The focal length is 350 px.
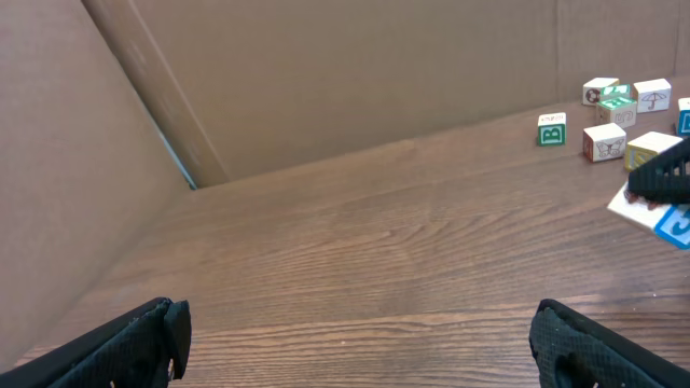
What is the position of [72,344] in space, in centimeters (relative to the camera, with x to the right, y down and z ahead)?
(-5.3, 2.9, 6.6)

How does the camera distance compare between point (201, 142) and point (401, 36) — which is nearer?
point (401, 36)

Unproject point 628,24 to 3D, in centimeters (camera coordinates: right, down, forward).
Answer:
(38.5, -23.4, 47.4)

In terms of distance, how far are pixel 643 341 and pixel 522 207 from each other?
0.545ft

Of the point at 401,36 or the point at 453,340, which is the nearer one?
the point at 453,340

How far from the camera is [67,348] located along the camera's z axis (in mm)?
64

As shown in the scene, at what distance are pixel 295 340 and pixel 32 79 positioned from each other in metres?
0.575

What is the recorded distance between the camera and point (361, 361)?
27.6 centimetres

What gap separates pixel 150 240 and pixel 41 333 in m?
0.190

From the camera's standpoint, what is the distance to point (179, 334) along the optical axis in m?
0.092

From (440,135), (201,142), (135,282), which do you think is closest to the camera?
(135,282)

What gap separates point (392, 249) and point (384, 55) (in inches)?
13.44

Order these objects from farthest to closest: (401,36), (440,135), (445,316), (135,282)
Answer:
(440,135)
(401,36)
(135,282)
(445,316)

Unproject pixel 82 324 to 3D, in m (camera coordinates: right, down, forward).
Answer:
(-0.344, 0.170, 0.452)

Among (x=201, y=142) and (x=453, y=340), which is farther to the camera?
(x=201, y=142)

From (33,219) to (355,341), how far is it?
0.509m

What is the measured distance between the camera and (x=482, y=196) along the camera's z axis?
40.3cm

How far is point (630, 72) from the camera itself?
0.506 meters

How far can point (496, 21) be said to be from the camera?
1.652ft

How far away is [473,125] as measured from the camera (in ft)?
1.872

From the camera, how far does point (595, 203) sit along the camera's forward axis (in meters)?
0.336

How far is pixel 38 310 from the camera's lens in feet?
1.578

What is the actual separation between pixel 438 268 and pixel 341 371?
0.128m
